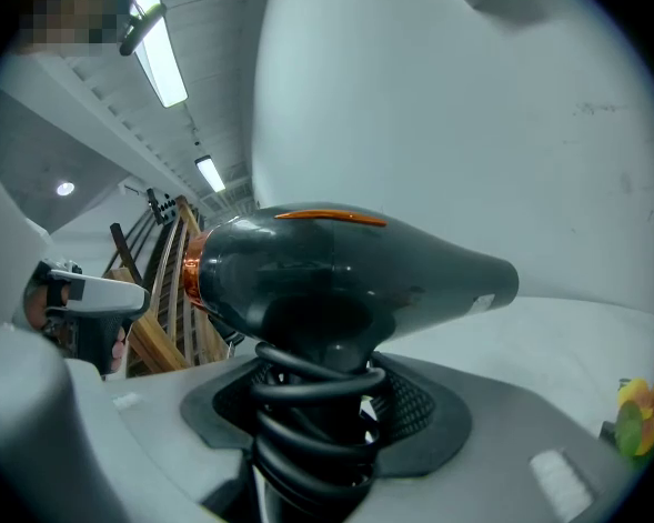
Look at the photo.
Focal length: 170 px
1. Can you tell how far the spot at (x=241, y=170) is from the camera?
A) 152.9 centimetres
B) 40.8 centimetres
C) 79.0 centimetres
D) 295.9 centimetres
D
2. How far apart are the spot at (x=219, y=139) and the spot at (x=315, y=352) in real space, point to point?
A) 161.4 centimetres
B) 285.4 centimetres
B
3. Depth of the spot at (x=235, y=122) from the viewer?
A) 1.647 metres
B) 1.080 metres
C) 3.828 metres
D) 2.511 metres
A
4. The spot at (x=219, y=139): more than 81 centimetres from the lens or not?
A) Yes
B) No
A
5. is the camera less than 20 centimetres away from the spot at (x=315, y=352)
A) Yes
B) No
A
